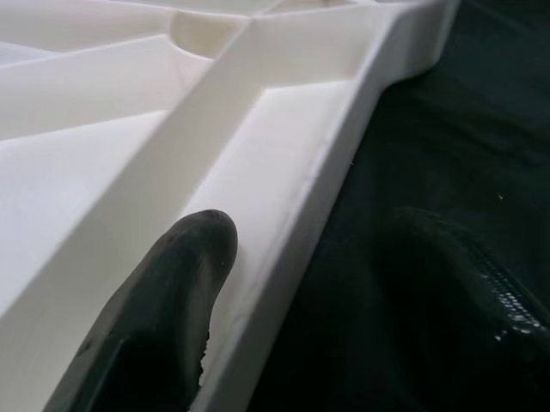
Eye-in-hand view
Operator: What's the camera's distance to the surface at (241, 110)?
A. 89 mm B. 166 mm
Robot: B. 166 mm
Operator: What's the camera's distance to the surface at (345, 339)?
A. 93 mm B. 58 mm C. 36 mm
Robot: A. 93 mm
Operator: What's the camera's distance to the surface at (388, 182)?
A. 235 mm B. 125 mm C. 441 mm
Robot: B. 125 mm
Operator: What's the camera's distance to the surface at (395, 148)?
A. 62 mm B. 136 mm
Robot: B. 136 mm
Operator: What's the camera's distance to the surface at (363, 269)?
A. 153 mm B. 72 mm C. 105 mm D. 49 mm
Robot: C. 105 mm
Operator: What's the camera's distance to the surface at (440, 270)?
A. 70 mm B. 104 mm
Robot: A. 70 mm
